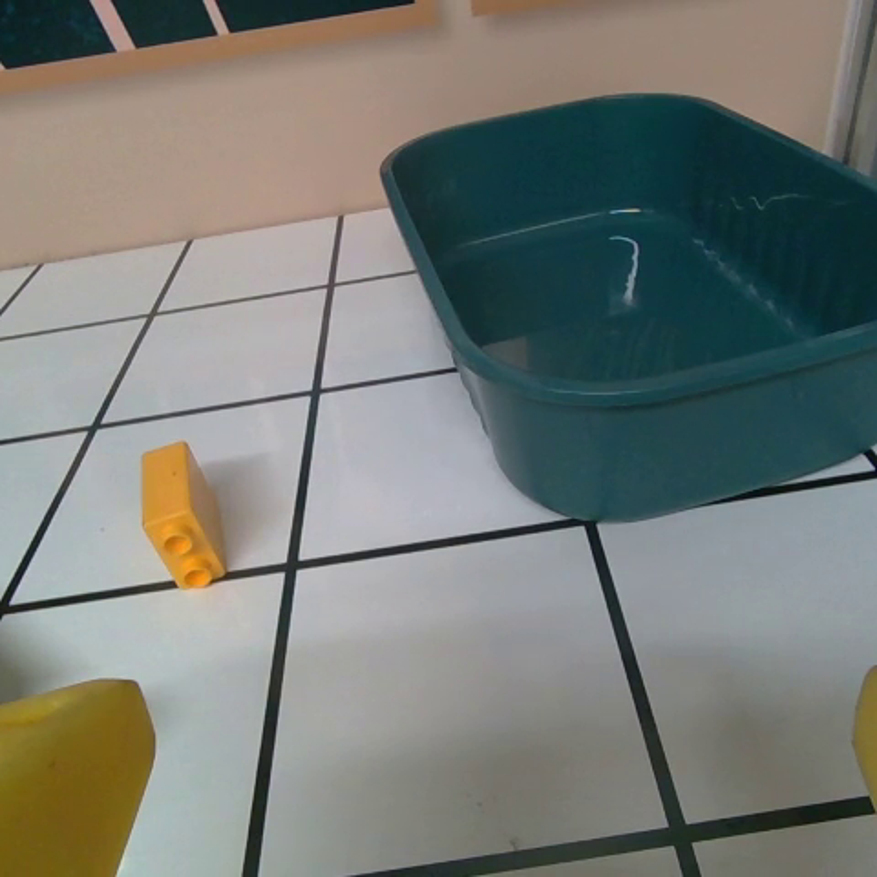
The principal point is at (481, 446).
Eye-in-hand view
[request] What translation, in metres, carries the fingertip point onto the small square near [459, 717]? Express it along the camera axes: x right, y down, z forward.
[reply] (-0.008, 0.038, 0.099)
